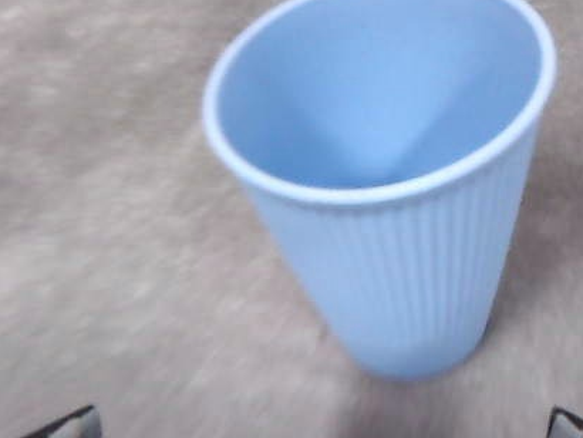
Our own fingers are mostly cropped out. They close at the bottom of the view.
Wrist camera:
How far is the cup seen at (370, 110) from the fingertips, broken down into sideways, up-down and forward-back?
right by 13 mm; up by 56 mm; forward by 85 mm
